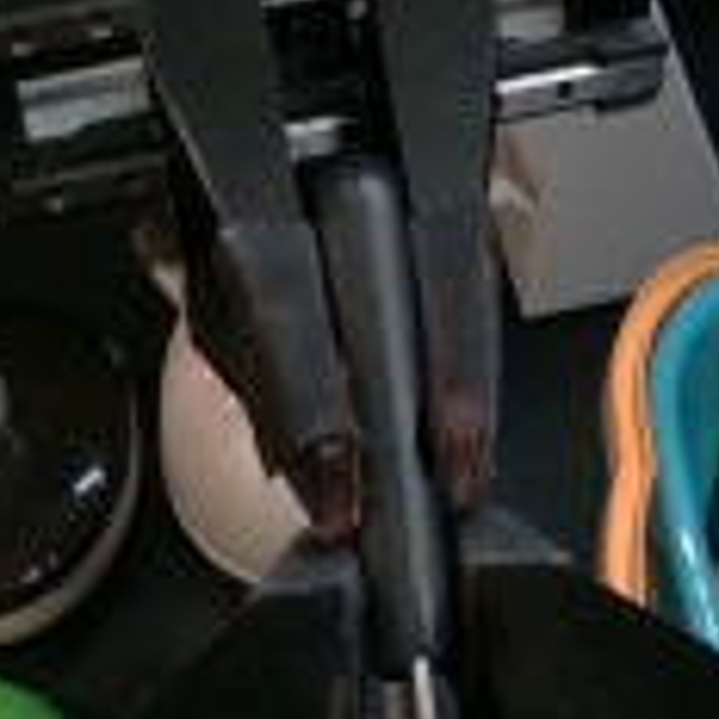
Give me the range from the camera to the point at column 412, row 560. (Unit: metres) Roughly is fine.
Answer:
0.12 metres.
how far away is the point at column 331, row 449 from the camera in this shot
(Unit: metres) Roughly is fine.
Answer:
0.12 metres.
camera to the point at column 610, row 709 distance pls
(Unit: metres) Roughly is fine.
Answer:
0.08 metres.
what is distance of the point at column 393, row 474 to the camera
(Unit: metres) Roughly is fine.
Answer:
0.12 metres.
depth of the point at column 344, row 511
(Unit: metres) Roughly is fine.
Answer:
0.12 metres.
